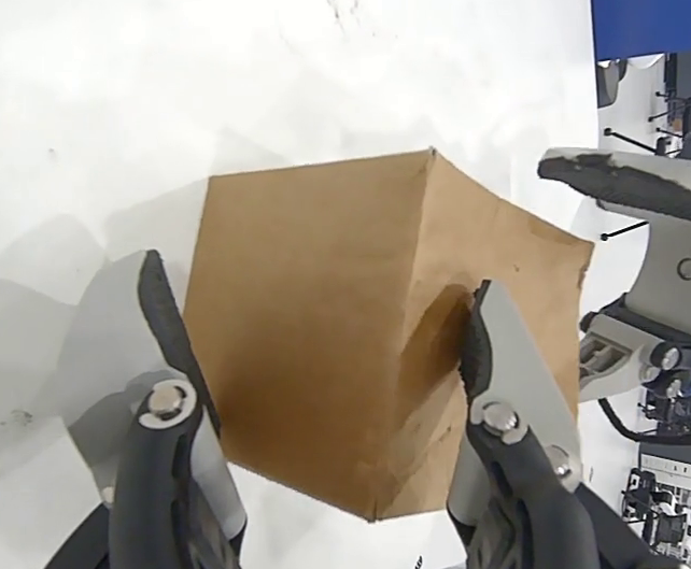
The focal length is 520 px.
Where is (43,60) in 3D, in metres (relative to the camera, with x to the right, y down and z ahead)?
(-0.070, -0.052, 0.120)

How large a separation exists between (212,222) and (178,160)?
0.020m

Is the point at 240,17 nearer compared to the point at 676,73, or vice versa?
the point at 240,17

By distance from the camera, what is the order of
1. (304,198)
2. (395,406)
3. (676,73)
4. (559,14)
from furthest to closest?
(676,73)
(559,14)
(304,198)
(395,406)

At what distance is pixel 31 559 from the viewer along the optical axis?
0.413 feet

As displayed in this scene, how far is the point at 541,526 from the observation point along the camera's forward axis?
0.070 metres

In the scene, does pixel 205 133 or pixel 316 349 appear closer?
pixel 316 349

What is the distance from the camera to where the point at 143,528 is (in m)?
0.069

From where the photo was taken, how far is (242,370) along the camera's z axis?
0.135 meters

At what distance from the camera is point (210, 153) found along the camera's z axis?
0.526 feet

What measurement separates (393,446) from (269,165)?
10.9 cm

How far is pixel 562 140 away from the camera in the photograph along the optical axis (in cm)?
46.8

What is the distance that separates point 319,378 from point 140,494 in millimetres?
54

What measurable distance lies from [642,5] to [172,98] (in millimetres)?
561

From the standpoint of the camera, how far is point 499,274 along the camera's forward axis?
5.34 inches

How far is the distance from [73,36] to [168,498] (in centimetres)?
11.2

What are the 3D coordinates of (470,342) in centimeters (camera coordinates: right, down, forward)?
(2.7, 1.3, 11.2)

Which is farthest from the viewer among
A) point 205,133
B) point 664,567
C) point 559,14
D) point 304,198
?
point 559,14

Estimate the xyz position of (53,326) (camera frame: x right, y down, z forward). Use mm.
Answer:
(-72, 10, 127)

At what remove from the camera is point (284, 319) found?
0.129 m

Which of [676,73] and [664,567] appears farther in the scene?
[676,73]

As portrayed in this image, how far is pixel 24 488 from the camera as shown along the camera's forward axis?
124 mm

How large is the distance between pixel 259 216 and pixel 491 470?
0.296 feet
